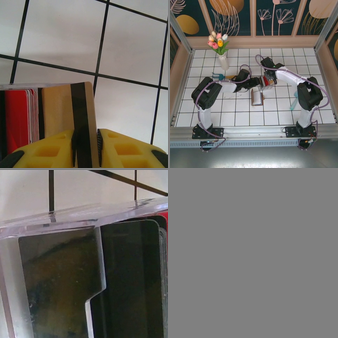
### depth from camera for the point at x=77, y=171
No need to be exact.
About 15 centimetres

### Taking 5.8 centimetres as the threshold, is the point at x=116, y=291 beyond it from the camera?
Yes

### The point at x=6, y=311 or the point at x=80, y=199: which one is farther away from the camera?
The point at x=80, y=199

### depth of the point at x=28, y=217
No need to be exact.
About 12 centimetres

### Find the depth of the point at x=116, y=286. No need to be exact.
About 11 centimetres

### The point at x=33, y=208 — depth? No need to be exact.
About 12 centimetres

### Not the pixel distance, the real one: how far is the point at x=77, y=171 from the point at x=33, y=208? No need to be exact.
About 4 centimetres

